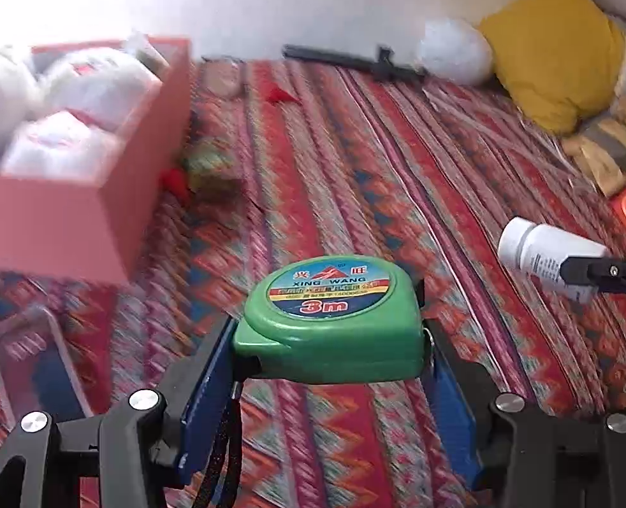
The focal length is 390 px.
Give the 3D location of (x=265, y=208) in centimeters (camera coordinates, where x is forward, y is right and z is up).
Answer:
(38.9, -4.7, 4.5)

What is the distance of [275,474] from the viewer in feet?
0.741

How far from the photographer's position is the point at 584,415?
273 millimetres

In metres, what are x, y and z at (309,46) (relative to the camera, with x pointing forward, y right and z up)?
(0.816, -0.010, 0.475)

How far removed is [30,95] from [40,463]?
37.3cm

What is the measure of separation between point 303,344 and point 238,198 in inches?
12.29

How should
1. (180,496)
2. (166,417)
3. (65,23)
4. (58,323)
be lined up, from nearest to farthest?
(166,417) < (180,496) < (58,323) < (65,23)

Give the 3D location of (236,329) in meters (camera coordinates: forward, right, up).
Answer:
(0.110, -0.022, -0.022)

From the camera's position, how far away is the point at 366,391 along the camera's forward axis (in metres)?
0.274

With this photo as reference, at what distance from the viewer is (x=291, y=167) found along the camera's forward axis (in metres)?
0.440

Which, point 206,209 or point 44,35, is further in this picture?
point 44,35

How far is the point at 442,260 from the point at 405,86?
1.411 feet

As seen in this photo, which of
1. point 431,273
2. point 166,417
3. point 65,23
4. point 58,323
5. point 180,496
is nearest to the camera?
point 166,417

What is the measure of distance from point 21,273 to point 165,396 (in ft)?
1.042

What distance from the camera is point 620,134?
585 millimetres

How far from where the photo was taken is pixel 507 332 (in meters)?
0.324

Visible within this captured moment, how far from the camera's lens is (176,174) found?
1.313 feet

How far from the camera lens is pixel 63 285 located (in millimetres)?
294

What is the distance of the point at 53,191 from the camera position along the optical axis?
250mm

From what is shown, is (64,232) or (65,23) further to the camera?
(65,23)

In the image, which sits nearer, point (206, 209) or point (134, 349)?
point (134, 349)

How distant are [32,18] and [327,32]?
71.7 cm

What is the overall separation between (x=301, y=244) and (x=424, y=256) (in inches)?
4.72
